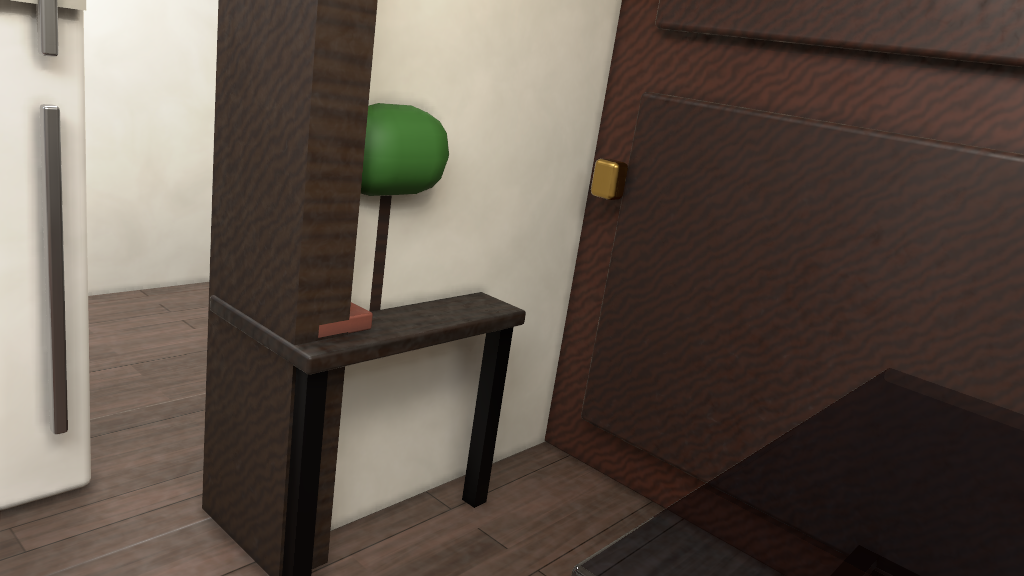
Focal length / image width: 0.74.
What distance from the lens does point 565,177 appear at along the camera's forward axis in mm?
2685

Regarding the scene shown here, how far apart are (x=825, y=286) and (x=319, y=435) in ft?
4.84

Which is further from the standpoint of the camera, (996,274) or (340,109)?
(996,274)

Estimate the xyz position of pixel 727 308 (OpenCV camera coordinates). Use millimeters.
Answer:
(684, 65, 2426)

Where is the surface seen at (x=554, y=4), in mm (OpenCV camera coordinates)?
(132, -884, 2381)

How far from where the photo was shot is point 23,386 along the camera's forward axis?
2144mm

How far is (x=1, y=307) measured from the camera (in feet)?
6.70

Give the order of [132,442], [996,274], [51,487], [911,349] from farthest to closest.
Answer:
[132,442] > [51,487] > [911,349] > [996,274]

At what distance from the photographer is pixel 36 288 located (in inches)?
82.37

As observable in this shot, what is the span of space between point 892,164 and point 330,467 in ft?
5.69

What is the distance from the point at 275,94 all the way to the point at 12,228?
0.83 meters

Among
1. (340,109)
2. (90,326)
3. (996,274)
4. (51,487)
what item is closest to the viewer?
(340,109)

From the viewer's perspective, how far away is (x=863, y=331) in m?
2.15

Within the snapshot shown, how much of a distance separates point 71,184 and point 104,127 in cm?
187.0

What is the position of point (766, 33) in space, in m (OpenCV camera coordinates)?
(0.746, -0.746, 2.238)

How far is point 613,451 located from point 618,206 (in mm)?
918

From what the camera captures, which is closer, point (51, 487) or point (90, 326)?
point (51, 487)

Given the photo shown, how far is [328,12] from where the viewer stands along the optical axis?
1.69 metres

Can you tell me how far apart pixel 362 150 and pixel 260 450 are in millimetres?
865

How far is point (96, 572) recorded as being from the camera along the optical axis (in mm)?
2041

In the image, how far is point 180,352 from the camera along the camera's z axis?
3411 millimetres

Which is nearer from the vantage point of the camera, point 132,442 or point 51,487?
point 51,487

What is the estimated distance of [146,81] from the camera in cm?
378.3
